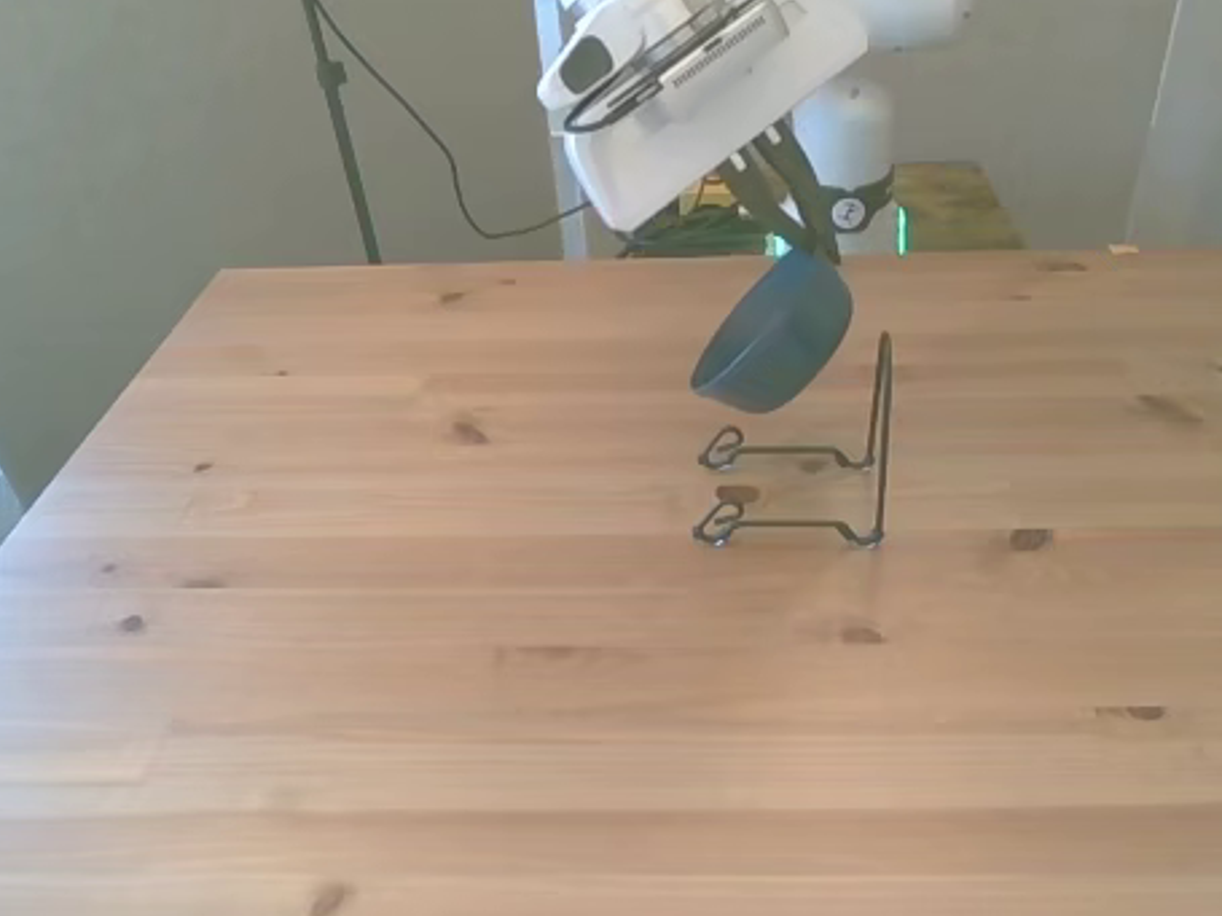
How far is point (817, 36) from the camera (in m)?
0.638
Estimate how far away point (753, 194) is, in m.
0.654
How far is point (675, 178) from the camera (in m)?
0.635
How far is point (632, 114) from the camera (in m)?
0.625
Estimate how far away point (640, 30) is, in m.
0.594
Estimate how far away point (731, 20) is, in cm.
62.5
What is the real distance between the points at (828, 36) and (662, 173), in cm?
13.2
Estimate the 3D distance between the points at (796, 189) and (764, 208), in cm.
2.4
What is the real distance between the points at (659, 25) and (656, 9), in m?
0.009
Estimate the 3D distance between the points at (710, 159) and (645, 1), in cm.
10.1
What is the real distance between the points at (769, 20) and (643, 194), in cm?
13.0
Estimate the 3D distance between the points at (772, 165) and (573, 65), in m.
0.139
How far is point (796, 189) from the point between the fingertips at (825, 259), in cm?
5.3
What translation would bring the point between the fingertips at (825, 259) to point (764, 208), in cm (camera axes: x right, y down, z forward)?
-4.2, -3.0, -2.6
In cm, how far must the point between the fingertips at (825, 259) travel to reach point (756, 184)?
7.2
